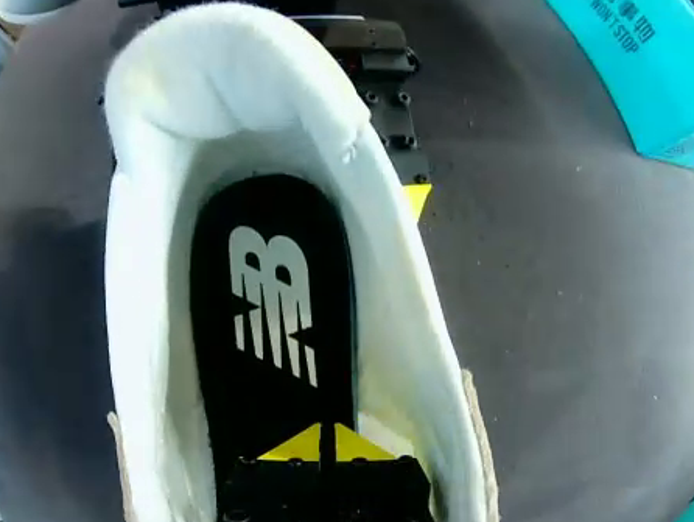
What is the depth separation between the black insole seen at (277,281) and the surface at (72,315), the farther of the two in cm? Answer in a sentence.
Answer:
Relative to the black insole seen at (277,281), the surface at (72,315) is further back by 2.9 centimeters.
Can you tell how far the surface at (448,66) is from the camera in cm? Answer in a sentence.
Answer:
The estimated depth of the surface at (448,66) from the camera is 18.5 centimeters.
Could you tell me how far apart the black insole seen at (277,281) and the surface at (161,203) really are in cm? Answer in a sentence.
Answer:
Taking depth into account, the black insole seen at (277,281) and the surface at (161,203) are 5.0 centimeters apart.
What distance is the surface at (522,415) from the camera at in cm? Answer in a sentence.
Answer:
Looking through the camera, the surface at (522,415) is about 14.8 centimeters away.
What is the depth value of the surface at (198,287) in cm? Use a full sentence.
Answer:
The distance between the camera and the surface at (198,287) comes out to 10.7 centimeters.
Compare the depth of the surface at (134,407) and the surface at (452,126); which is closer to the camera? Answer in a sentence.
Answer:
Comparing the surface at (134,407) with the surface at (452,126), the nearer to the camera is the surface at (134,407).
